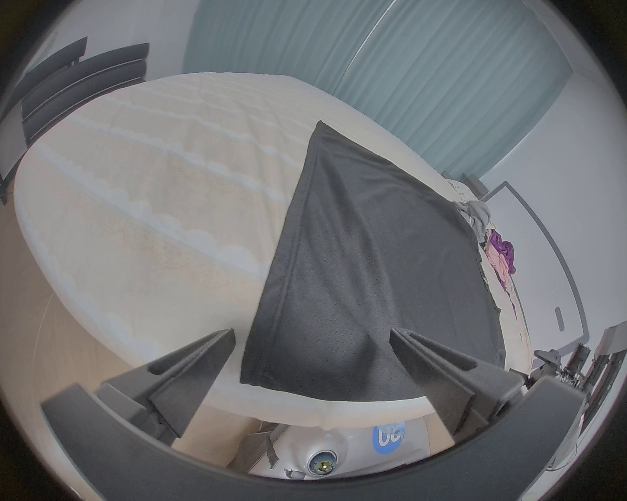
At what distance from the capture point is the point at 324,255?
0.14 metres

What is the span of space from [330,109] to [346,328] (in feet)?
2.35

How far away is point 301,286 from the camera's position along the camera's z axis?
116mm

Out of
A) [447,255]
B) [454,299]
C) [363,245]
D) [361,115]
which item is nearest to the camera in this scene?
[363,245]

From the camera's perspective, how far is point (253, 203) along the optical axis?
0.462ft

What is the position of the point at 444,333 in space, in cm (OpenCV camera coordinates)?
(16.4, 10.3, 16.4)

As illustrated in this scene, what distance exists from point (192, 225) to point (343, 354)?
0.458ft

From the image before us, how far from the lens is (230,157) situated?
0.16m

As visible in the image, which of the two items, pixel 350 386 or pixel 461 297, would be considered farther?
pixel 461 297

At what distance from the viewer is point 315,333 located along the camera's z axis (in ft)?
0.34

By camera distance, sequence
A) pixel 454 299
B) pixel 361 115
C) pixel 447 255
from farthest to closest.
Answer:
pixel 361 115 → pixel 447 255 → pixel 454 299

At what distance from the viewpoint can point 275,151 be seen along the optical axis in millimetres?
198

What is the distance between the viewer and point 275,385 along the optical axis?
8.3 cm

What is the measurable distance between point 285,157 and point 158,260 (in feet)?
0.60

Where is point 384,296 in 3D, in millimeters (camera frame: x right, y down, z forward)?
(67, 43, 147)

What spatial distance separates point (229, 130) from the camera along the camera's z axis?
182 millimetres

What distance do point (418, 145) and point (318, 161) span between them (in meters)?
1.69

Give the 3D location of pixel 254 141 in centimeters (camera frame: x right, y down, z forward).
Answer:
(-7.6, -14.4, 19.2)

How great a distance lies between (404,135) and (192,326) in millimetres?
1842

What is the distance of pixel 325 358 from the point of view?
0.10m

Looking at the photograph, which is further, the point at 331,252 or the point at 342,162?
the point at 342,162

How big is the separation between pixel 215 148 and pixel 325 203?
13.8cm

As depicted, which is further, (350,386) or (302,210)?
(302,210)
